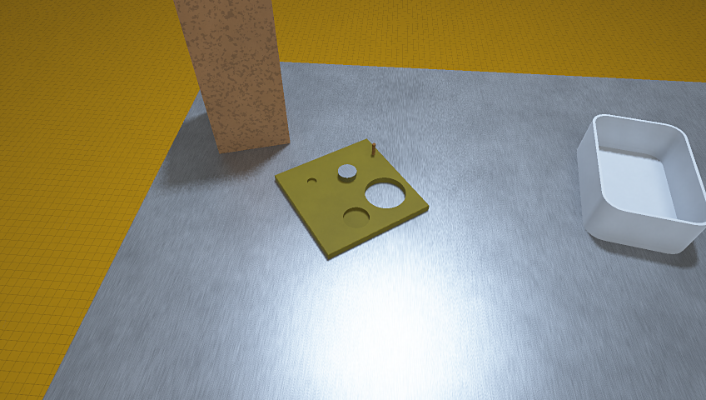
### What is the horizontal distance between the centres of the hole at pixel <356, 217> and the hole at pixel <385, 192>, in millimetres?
51 mm

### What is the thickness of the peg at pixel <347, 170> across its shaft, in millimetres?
23 mm

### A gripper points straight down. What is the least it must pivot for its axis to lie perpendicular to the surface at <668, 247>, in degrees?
90 degrees

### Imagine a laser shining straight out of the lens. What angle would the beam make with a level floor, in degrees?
49 degrees

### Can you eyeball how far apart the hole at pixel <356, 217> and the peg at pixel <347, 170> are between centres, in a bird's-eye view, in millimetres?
66 mm

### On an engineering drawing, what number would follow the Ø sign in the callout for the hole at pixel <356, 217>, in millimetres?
30 mm

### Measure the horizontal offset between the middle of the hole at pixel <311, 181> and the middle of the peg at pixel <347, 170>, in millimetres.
44 mm

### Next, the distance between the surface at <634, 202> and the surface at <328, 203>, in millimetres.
362 mm

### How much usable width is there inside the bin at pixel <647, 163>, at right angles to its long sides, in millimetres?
101 mm

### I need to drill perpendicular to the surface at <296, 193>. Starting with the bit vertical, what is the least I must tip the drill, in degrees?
0 degrees

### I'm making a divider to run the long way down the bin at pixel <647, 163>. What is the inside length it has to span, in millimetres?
157 mm

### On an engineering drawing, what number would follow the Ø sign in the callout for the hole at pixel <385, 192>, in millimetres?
49 mm

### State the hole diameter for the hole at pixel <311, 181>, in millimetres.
12 mm

